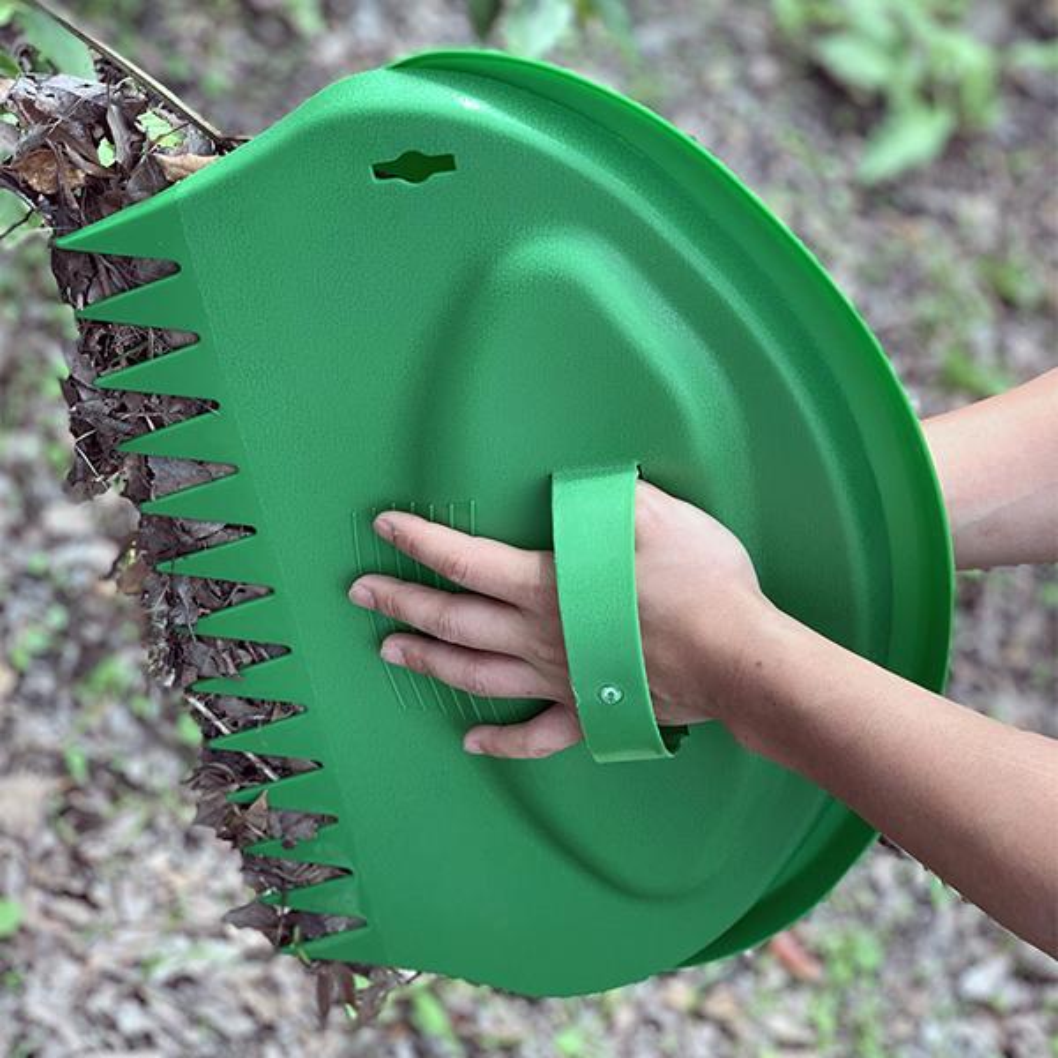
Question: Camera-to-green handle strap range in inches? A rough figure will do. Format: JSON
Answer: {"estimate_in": 38}

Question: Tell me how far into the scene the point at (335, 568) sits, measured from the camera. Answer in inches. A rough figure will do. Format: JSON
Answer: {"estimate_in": 42}

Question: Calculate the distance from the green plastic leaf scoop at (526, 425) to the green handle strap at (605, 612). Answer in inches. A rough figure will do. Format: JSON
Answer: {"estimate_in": 3}

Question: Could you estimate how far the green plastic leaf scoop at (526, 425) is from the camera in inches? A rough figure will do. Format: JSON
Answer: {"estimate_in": 40}

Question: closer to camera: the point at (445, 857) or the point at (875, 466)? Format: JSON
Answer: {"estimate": "point at (875, 466)"}

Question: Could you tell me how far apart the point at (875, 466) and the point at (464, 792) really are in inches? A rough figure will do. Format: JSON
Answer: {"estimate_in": 10}

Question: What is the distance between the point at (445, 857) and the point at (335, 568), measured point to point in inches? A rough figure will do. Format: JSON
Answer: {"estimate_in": 6}

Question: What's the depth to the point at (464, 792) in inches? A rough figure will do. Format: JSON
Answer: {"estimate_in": 44}

